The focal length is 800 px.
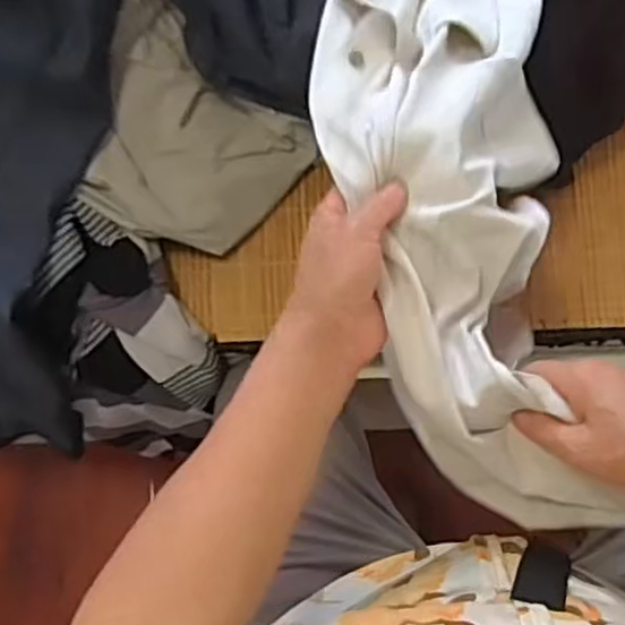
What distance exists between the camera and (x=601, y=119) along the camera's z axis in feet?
2.254

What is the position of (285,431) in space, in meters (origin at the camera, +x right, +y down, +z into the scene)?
(-0.014, 0.067, 0.449)

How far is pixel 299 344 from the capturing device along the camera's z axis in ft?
1.521

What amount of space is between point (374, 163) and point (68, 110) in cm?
30.5

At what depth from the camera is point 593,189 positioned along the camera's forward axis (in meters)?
0.753

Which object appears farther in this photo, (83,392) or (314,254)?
(83,392)

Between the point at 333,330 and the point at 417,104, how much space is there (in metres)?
0.152

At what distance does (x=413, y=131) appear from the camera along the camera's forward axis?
50.5 cm

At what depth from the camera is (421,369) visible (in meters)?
0.494

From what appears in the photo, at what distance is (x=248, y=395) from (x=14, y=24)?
0.384m

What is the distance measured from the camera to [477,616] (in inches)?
13.97

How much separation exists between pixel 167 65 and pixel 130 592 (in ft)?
1.574

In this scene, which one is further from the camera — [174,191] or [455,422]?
[174,191]

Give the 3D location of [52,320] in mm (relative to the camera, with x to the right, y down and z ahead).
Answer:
(-210, 12, 710)

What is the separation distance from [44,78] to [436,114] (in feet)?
1.095

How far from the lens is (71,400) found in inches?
30.48

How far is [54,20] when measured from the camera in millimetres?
682

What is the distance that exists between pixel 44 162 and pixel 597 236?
18.54 inches

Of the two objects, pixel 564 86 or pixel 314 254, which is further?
pixel 564 86

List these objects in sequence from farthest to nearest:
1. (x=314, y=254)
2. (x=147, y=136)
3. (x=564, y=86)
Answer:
(x=147, y=136), (x=564, y=86), (x=314, y=254)

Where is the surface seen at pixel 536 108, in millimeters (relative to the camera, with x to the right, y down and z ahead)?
(181, -160, 661)

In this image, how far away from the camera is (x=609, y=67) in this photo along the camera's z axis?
27.29 inches

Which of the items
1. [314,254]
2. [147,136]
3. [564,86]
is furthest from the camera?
[147,136]
